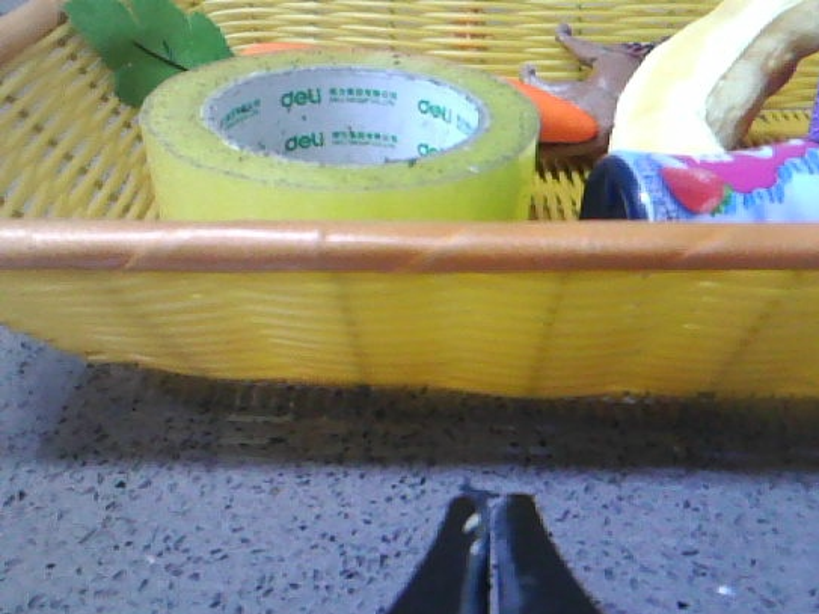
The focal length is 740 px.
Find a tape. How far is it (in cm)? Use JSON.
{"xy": [317, 135], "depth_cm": 25.4}
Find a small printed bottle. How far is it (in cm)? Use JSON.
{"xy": [803, 180], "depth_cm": 20.5}
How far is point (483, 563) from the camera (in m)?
0.097
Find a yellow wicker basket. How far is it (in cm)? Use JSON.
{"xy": [551, 305], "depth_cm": 15.4}
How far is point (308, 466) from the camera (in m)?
0.187
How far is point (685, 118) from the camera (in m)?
0.268
